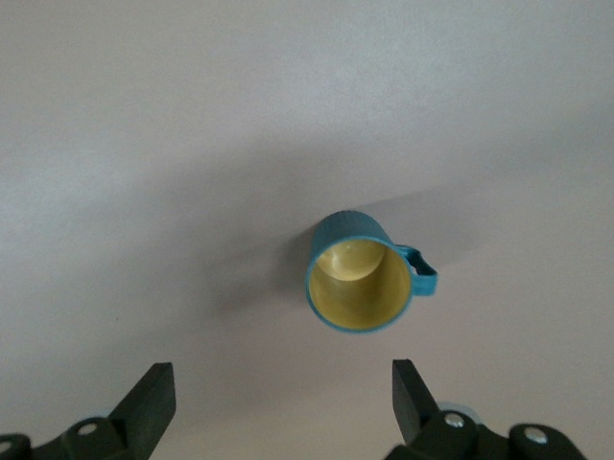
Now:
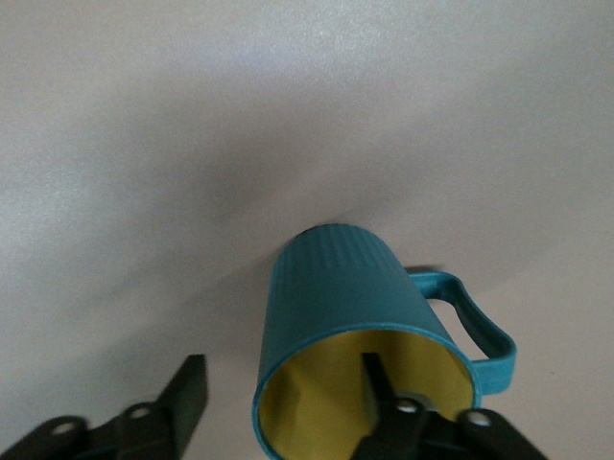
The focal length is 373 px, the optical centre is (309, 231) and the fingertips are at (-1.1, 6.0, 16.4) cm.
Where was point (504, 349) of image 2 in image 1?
[430, 273]
